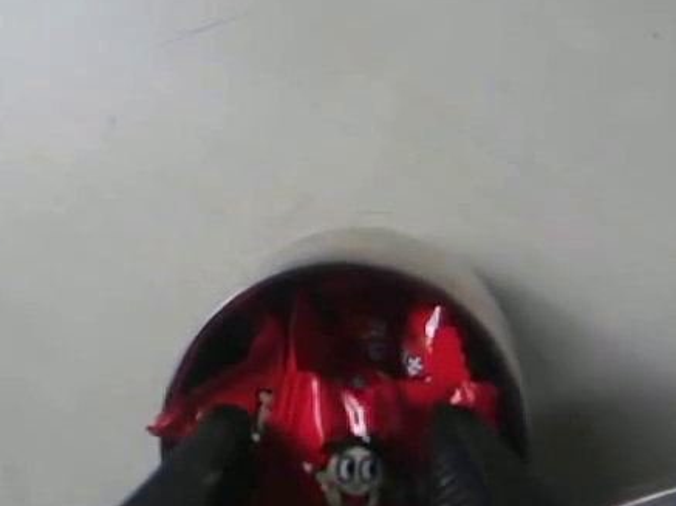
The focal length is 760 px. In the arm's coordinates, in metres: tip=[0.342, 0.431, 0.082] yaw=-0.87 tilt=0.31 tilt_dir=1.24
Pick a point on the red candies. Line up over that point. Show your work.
Red candies: pixel (347, 475)
Going straight down, the gripper lands at: (347, 441)
Error right in the picture ≈ 0.000 m
Error up in the picture ≈ -0.006 m
Picture right, in the arm's axes = (cos(yaw), sin(yaw)) = (cos(-0.87), sin(-0.87)) = (0.645, -0.764)
Picture up, in the arm's axes = (-sin(yaw), cos(yaw)) = (0.764, 0.645)
Move = error right · picture right + error up · picture up = 0.000 · (0.645, -0.764) + (-0.006) · (0.764, 0.645) = (-0.005, -0.004) m
Target = tip + move = (0.342, 0.431) + (-0.005, -0.004) = (0.337, 0.427) m
Distance to move = √((-0.005)² + (-0.004)²) = 0.006 m
Lined up already (within 0.02 m)? 0.006 < 0.02, so yes
